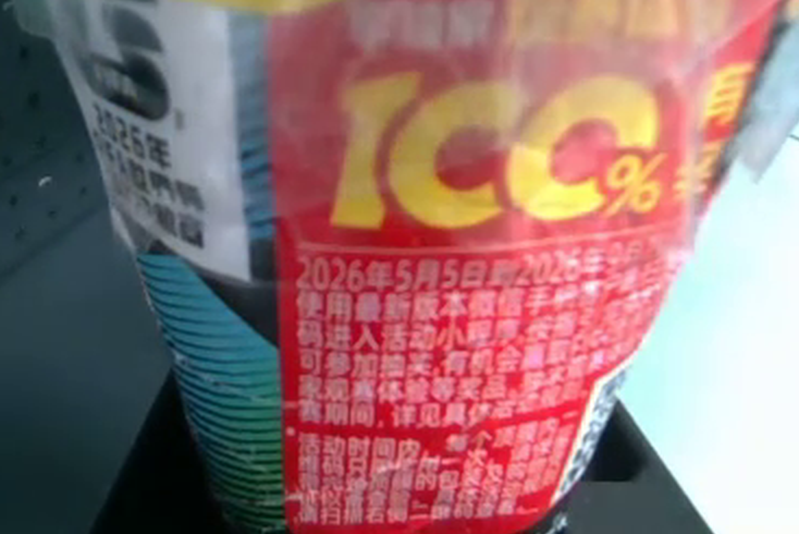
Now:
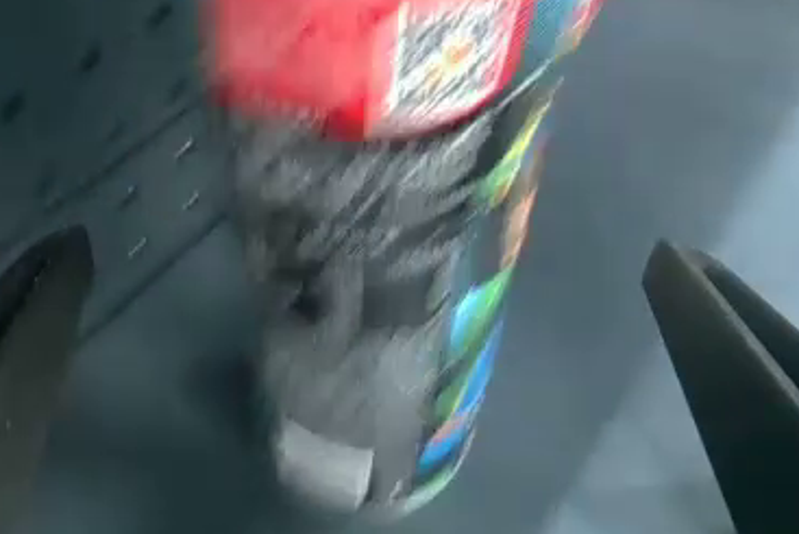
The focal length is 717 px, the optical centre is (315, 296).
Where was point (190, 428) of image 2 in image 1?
out of view
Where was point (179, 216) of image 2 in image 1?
out of view
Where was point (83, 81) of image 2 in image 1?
out of view
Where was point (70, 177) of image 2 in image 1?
out of view
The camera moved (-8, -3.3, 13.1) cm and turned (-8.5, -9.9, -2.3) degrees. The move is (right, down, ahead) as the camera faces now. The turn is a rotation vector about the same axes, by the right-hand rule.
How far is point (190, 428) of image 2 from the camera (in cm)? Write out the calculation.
In image 1: out of view, so can't triangulate
Estimated depth: about 22.4 cm
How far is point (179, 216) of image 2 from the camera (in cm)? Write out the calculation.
In image 1: out of view, so can't triangulate
Estimated depth: about 24.9 cm
